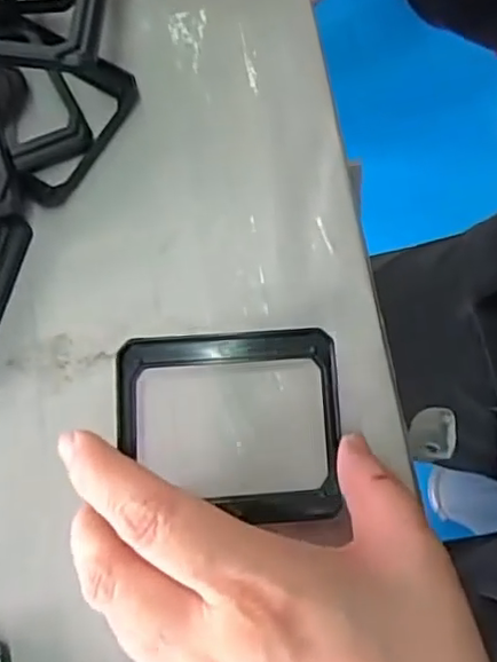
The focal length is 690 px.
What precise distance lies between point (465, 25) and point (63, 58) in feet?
2.479

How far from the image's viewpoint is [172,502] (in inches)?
7.67

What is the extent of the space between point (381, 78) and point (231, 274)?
94.8 centimetres

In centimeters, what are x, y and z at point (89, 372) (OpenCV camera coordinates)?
(-6.1, 1.6, 27.6)

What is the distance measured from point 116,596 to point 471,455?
0.323m

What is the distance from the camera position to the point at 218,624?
186 millimetres

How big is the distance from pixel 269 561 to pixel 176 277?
0.130m

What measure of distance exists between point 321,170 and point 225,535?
164 millimetres

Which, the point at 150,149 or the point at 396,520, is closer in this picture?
the point at 396,520

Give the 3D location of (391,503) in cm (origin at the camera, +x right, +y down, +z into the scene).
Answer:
(4.6, 5.5, 21.9)

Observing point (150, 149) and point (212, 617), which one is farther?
point (150, 149)

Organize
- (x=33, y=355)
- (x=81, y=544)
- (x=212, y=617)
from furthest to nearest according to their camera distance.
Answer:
(x=33, y=355) > (x=81, y=544) > (x=212, y=617)

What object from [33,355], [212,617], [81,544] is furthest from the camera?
[33,355]

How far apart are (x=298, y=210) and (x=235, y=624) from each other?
0.543ft

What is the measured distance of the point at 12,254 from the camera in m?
0.286

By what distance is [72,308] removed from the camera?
0.283m

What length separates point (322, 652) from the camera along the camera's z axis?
17.7 centimetres

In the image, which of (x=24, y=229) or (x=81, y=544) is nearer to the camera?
(x=81, y=544)

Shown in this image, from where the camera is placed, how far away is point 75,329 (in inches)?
11.06

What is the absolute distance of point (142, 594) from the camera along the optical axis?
0.643 feet

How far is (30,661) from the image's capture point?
0.824ft

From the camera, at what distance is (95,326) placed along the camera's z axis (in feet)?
0.919

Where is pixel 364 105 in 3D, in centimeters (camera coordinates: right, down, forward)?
(19.5, -37.3, 112.3)
